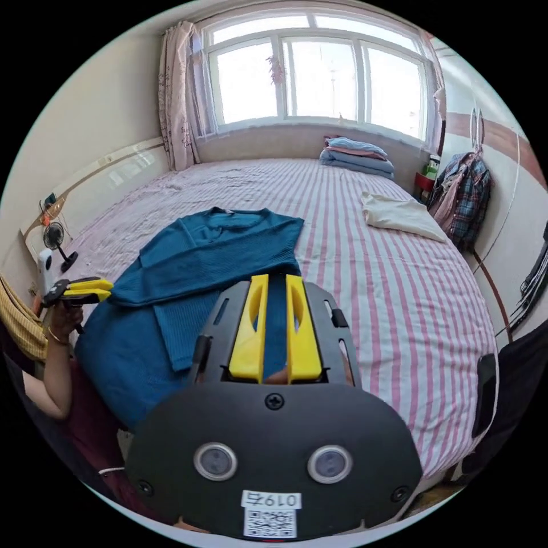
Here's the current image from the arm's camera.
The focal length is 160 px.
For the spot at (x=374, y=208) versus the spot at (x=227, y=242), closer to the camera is the spot at (x=227, y=242).
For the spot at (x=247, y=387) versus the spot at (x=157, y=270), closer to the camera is the spot at (x=247, y=387).
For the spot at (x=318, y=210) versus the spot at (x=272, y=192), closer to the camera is the spot at (x=318, y=210).
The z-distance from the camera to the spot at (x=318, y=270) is 0.483 m.
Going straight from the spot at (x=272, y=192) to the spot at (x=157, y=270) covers 0.799 m.
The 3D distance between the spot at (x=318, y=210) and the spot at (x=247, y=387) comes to 0.819 m.
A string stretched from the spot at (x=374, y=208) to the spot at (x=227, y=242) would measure 0.718 m.
